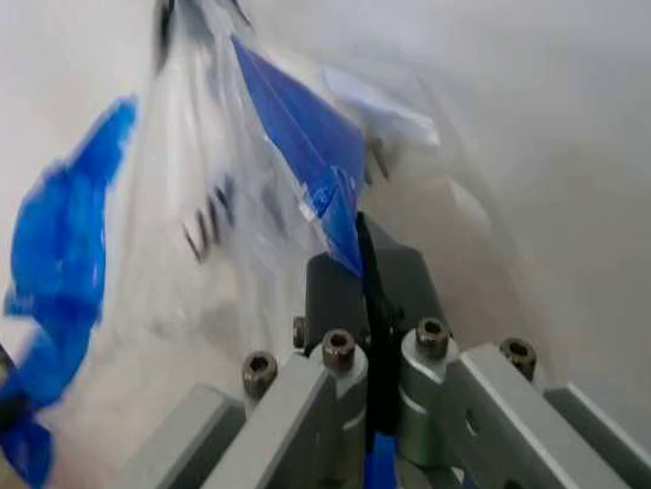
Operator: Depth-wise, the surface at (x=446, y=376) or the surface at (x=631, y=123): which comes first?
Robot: The surface at (x=446, y=376)
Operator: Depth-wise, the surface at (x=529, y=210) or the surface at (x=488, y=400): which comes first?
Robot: The surface at (x=488, y=400)
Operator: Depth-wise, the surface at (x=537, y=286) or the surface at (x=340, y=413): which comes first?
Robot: The surface at (x=340, y=413)
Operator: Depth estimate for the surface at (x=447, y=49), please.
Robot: 315 mm
